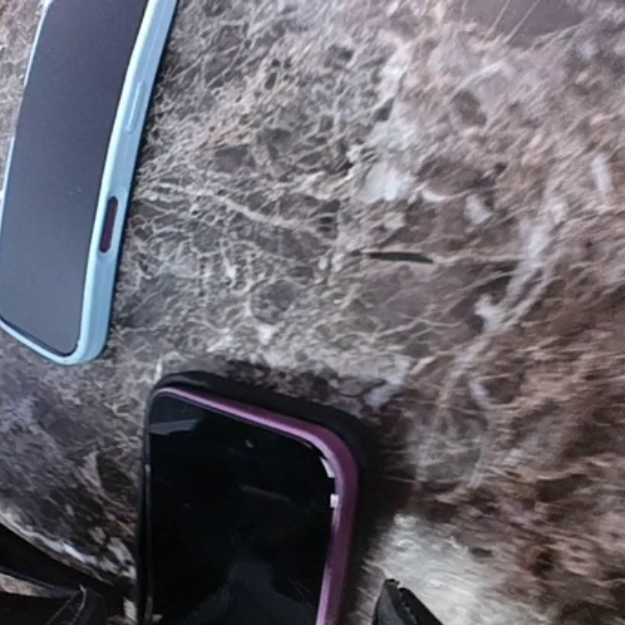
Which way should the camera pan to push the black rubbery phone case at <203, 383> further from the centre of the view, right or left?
right

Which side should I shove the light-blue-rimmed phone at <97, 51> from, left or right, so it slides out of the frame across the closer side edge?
right

